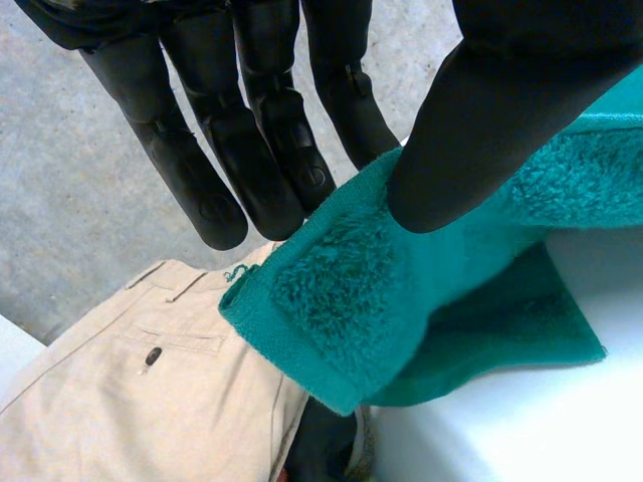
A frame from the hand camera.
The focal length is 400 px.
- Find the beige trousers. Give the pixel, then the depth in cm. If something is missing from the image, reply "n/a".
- (121, 392), 29.6 centimeters
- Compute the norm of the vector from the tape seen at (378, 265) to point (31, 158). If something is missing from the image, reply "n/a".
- n/a
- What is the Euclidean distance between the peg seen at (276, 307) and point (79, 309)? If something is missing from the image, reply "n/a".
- n/a
